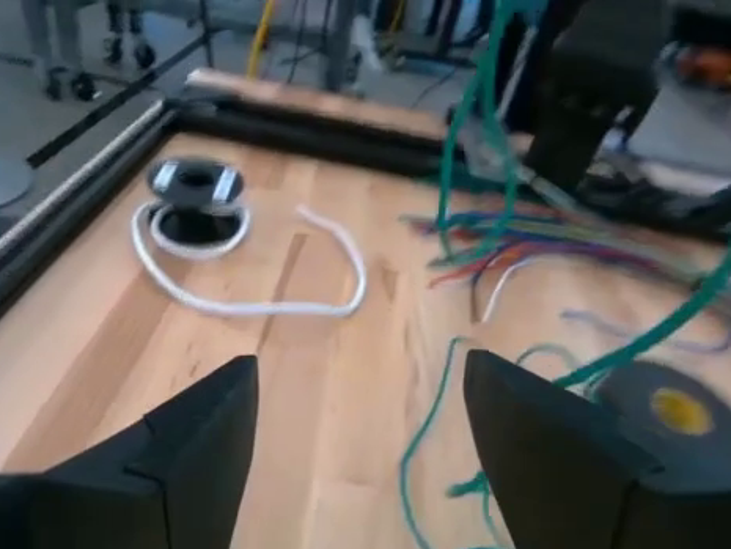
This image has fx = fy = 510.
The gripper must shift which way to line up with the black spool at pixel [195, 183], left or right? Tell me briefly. Left!
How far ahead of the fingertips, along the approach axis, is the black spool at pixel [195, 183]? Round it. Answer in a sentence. The black spool at pixel [195, 183] is 27 centimeters ahead.
